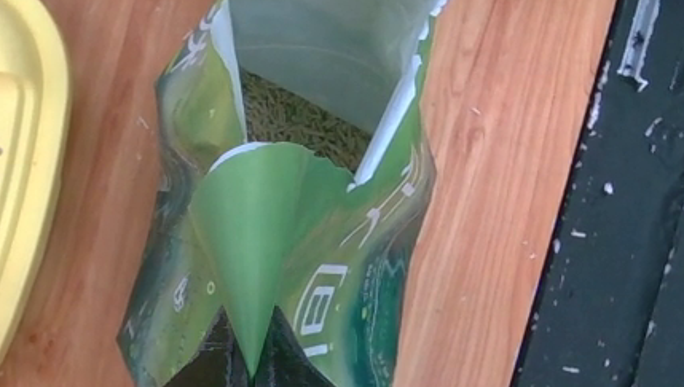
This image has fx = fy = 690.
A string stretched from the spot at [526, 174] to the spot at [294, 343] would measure 32.3 cm.
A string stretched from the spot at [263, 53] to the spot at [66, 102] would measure 16.8 cm.
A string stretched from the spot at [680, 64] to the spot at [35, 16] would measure 35.4 cm.
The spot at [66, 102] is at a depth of 32.4 cm.
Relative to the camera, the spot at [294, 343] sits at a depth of 11.6 cm.
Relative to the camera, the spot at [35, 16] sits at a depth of 32.4 cm.
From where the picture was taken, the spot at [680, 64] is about 42.2 cm away.
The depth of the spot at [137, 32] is 41.0 cm.
